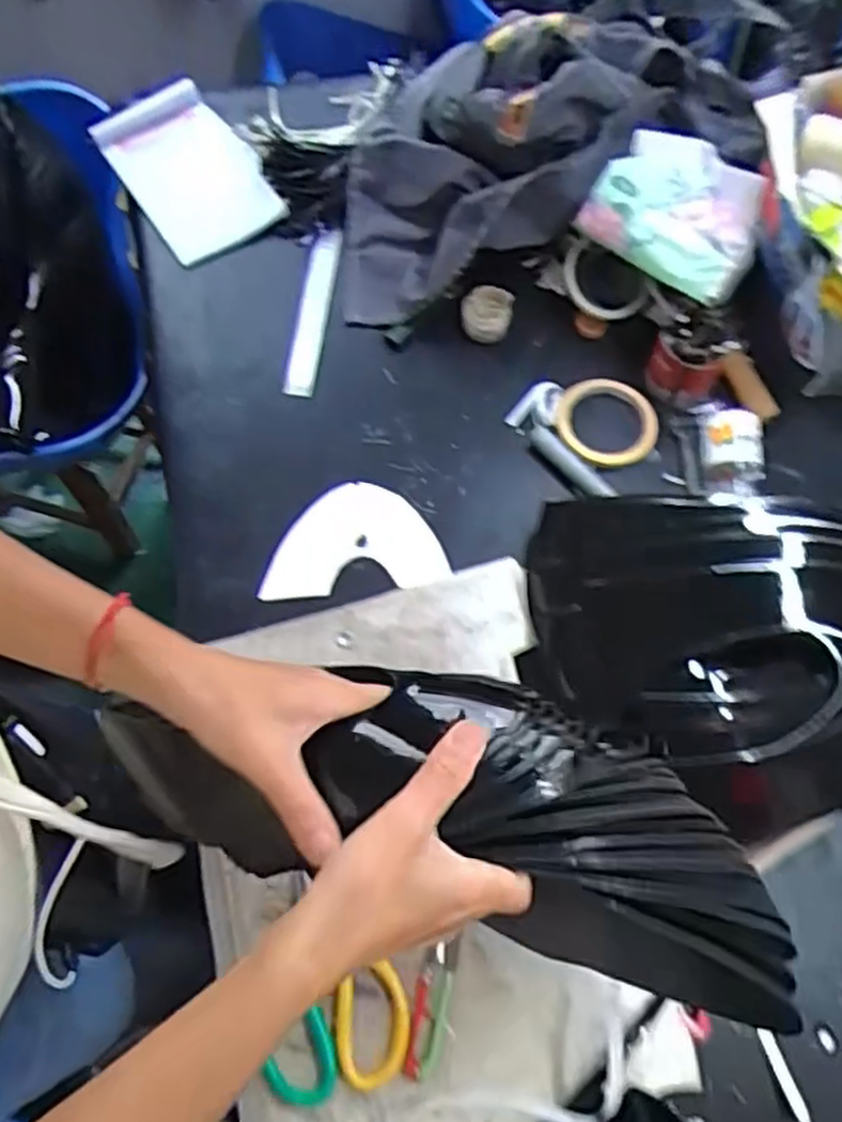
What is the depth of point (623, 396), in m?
0.769
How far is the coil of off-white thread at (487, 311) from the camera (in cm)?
81.7
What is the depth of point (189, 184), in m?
0.907
